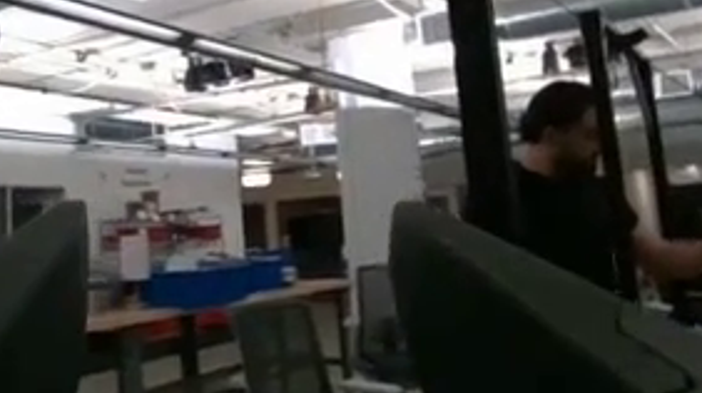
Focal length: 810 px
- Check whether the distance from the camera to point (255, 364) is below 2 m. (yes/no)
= no
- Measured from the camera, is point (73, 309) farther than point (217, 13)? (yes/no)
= no
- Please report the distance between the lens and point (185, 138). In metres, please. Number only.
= 5.39
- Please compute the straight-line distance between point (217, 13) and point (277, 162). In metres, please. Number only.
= 1.30
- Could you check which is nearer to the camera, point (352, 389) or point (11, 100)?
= point (352, 389)
